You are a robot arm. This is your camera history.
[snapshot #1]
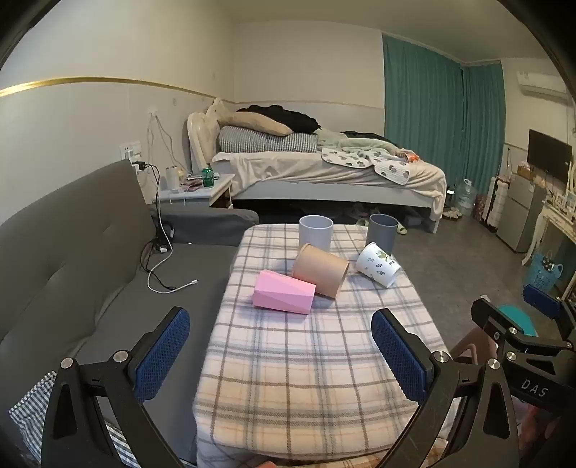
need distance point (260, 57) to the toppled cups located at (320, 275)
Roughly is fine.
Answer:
3.2 metres
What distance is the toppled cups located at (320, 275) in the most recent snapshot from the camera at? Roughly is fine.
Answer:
0.4 metres
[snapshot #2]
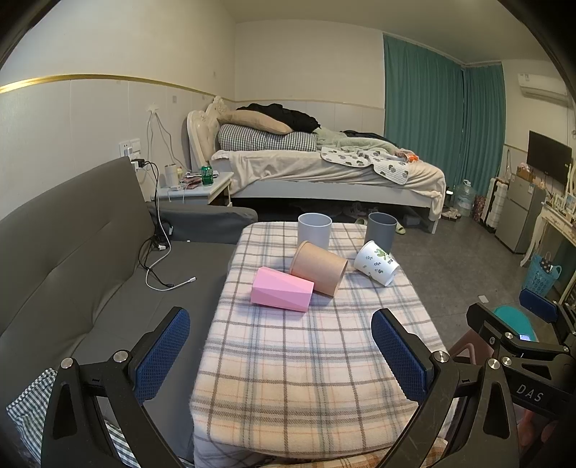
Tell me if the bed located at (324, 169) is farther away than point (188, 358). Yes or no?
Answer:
yes
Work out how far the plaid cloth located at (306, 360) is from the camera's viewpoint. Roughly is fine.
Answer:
0.3 metres
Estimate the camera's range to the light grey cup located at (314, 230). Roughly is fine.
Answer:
0.4 metres
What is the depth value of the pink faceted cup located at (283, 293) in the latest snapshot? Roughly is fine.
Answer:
0.4 metres
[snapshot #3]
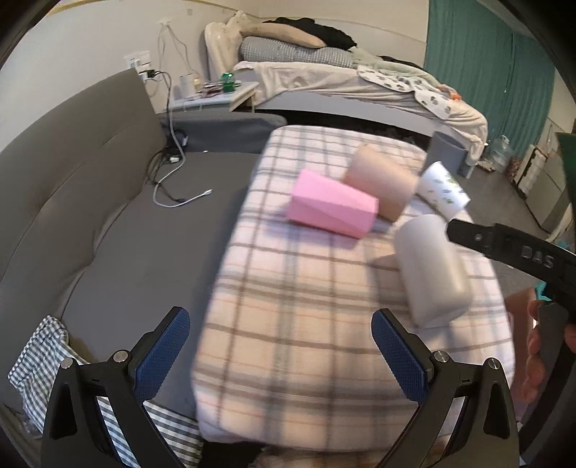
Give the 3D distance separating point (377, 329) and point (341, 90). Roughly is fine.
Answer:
1.5 metres
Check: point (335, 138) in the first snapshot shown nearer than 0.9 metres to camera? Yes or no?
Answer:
no
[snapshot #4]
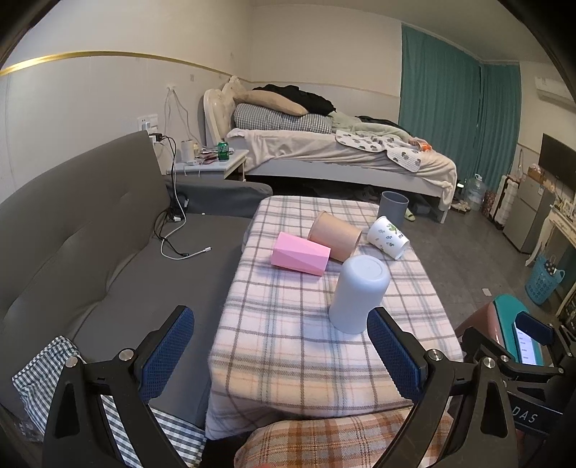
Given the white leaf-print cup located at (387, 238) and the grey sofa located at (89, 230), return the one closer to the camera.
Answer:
the white leaf-print cup
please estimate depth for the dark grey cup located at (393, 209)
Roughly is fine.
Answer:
0.5 metres
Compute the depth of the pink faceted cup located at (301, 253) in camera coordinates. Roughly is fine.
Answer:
0.4 metres
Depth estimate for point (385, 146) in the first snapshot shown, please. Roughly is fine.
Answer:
1.8 metres
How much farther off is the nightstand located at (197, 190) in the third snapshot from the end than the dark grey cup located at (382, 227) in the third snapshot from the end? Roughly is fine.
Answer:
0.7 metres
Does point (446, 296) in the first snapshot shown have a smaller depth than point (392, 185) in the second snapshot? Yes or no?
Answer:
yes
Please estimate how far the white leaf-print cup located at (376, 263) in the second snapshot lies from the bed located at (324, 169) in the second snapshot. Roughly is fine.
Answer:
1.3 metres
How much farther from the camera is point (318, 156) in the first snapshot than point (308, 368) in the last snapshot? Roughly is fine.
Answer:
1.3 metres
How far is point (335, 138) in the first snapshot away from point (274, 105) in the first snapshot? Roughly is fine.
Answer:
0.7 metres
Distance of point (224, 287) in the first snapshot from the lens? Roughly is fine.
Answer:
0.7 metres
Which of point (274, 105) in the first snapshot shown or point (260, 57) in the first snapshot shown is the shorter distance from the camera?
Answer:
point (274, 105) in the first snapshot shown
